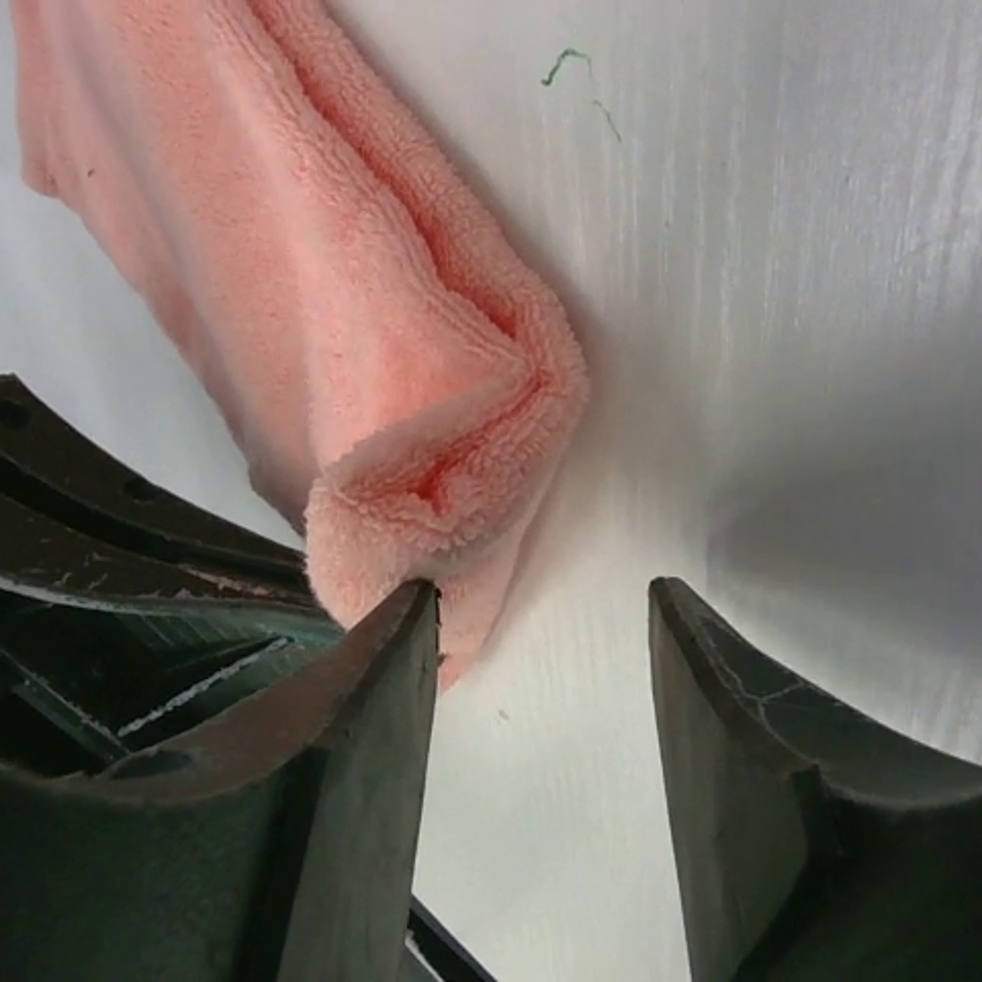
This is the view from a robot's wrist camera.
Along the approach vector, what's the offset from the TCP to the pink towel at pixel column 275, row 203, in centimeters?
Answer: about 8.4 centimeters
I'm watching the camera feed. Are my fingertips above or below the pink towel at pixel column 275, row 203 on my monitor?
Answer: below
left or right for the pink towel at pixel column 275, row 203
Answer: left
